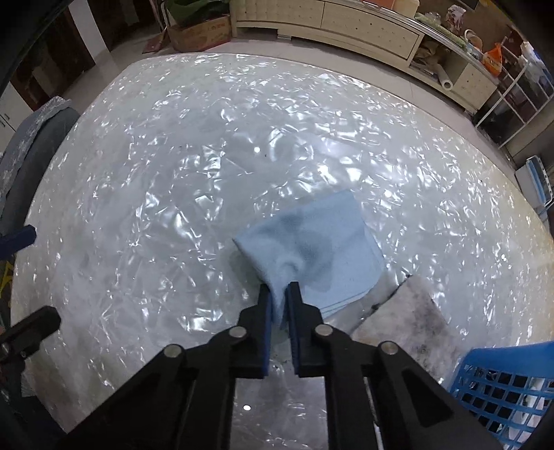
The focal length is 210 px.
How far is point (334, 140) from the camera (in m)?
0.193
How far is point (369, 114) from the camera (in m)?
0.207
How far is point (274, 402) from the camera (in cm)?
13.0
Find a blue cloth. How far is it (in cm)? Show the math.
Pixel: (311, 242)
Edge pixels: (290, 209), (340, 310)
Apparent size = sqrt((340 - 290)^2 + (310 - 209)^2) = 113 px
True size: about 8.1 cm
Depth = focal length * true size / apparent size = 210 * 8.1 / 113 = 15.1 cm
